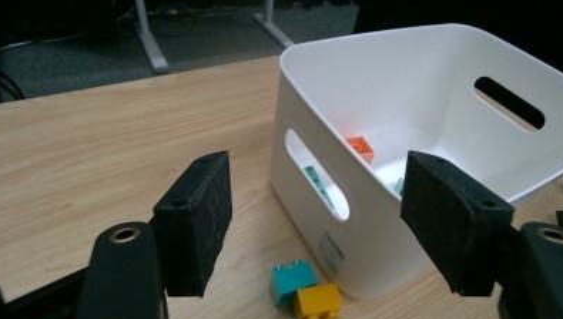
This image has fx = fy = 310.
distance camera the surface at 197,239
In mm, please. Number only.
72
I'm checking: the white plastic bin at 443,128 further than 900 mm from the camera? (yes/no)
no
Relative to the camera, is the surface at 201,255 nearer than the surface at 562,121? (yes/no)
yes
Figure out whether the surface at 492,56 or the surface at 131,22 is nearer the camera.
surface at 492,56
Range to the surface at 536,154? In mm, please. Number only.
310
